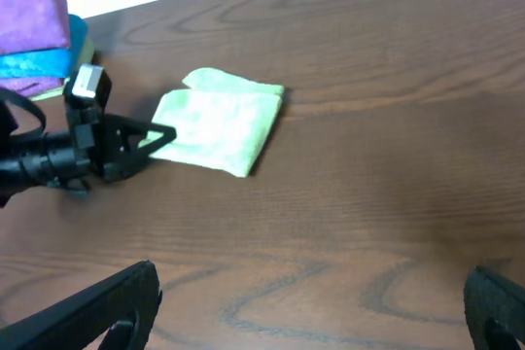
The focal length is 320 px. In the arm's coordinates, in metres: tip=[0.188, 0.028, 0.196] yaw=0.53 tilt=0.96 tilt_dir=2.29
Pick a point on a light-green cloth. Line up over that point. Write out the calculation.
Light-green cloth: at (221, 112)
Going straight down, the gripper lands at: (369, 328)
Error right in the picture ≈ -0.167 m
Error up in the picture ≈ 0.252 m
Picture right, in the arm's axes = (cos(yaw), sin(yaw)) = (cos(0.53), sin(0.53)) = (0.863, 0.506)
Picture up, in the arm's axes = (-sin(yaw), cos(yaw)) = (-0.506, 0.863)
Move = error right × picture right + error up × picture up = -0.167 × (0.863, 0.506) + 0.252 × (-0.506, 0.863) = (-0.272, 0.133) m
Target = tip + move = (0.188, 0.028) + (-0.272, 0.133) = (-0.084, 0.161) m
Distance to move = √((-0.272)² + 0.133²) = 0.303 m
Lined up before the move (within 0.02 m)? 0.303 ≥ 0.02, so no
